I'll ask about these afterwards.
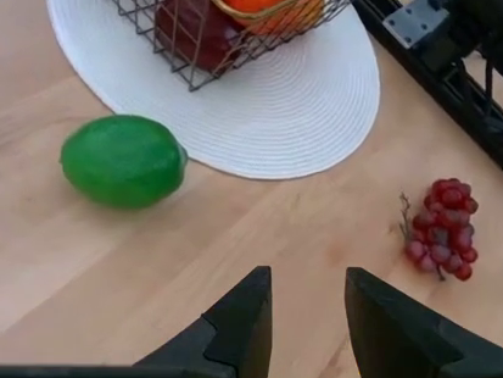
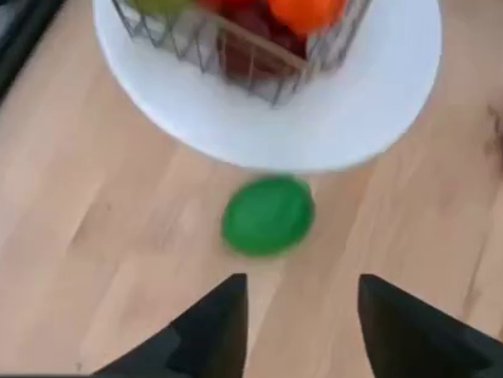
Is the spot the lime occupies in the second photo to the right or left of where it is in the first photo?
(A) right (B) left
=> (A)
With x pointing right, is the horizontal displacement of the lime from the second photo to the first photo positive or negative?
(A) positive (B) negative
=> (B)
